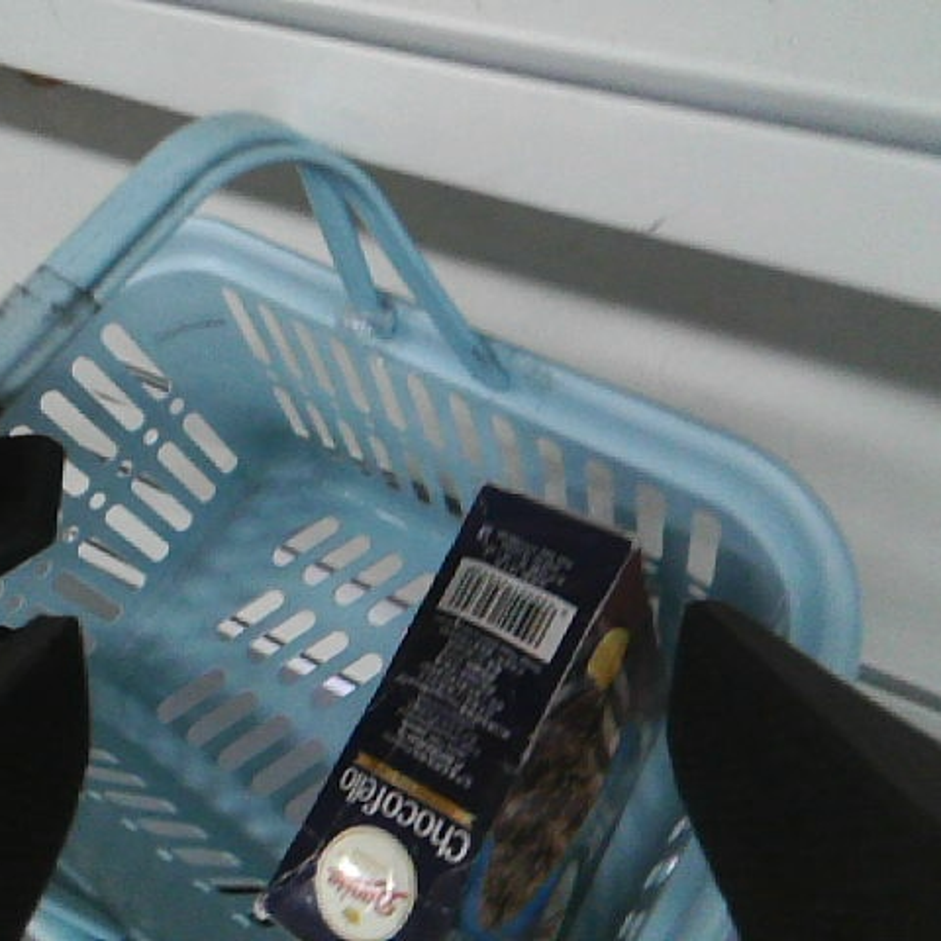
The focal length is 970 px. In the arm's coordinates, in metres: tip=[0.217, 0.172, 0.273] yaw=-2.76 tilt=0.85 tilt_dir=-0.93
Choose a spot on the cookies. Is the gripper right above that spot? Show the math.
Cookies: pixel (504, 689)
Where the gripper would land: (506, 783)
Offset right in the picture: about 0.001 m
Offset up in the picture: about 0.020 m
Picture right, in the arm's axes = (cos(yaw), sin(yaw)) = (cos(-2.76), sin(-2.76)) = (-0.928, -0.372)
Picture up, in the arm's axes = (-sin(yaw), cos(yaw)) = (0.372, -0.928)
Move = offset right * picture right + offset up * picture up = 0.001 * (-0.928, -0.372) + 0.020 * (0.372, -0.928) = (0.007, -0.019) m
Goal = tip + move = (0.217, 0.172) + (0.007, -0.019) = (0.224, 0.153) m
Length of the move = sqrt(0.007^2 + (-0.019)^2) = 0.02025 m
Lined up (within 0.02 m)? 0.02025 >= 0.02, so no
